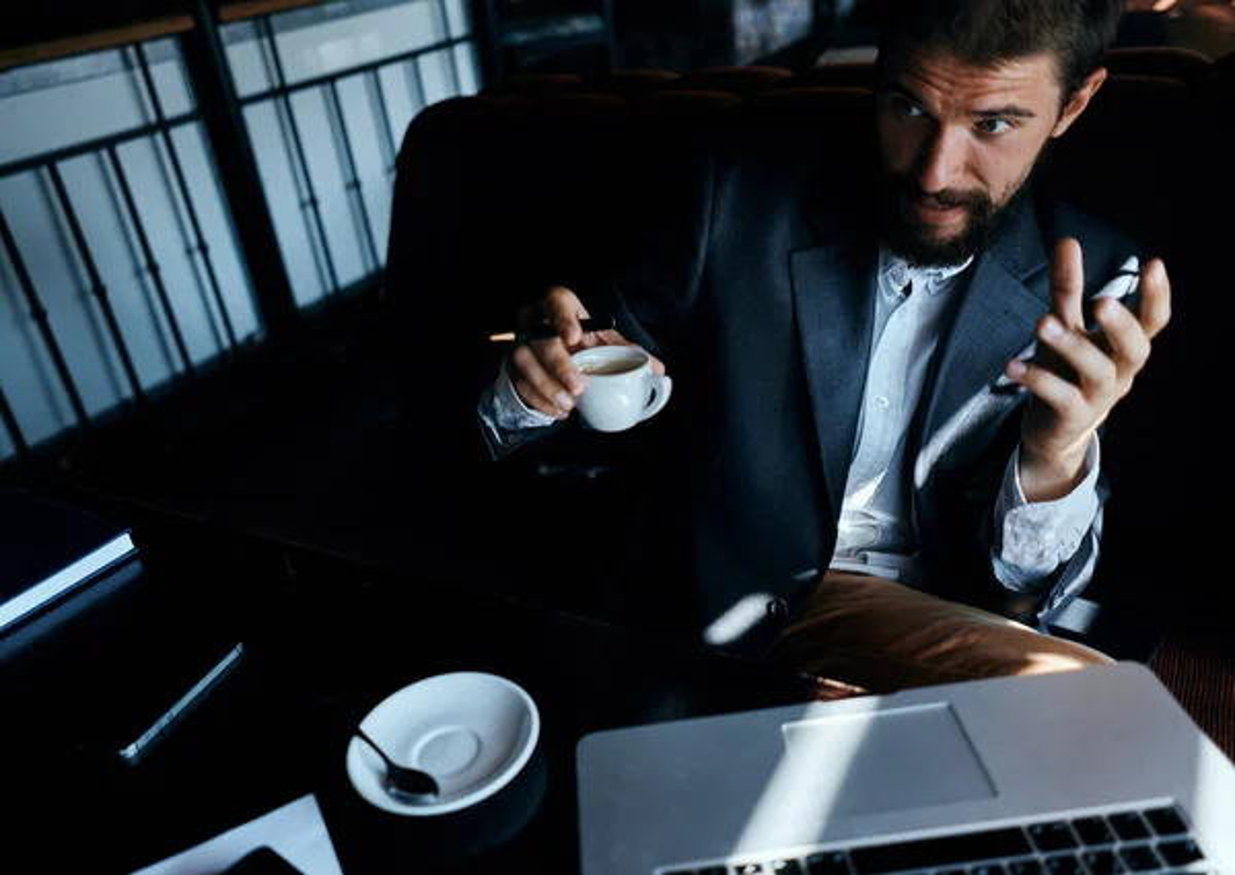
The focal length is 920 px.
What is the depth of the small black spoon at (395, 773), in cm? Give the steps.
Opposite edges: (353, 734), (439, 793)
Physical size across the line of sight ≈ 8.4 cm
Apparent size = √((439 − 353)² + (793 − 734)²) = 104 px
Depth = focal length × physical size ÷ apparent size = 920 × 8.4 ÷ 104 = 74.3 cm
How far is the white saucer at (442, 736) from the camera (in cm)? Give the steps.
Opposite edges: (347, 745), (537, 745)
Physical size across the line of sight ≈ 16.1 cm
Apparent size = 537 − 347 = 190 px
Depth = focal length × physical size ÷ apparent size = 920 × 16.1 ÷ 190 = 78.0 cm
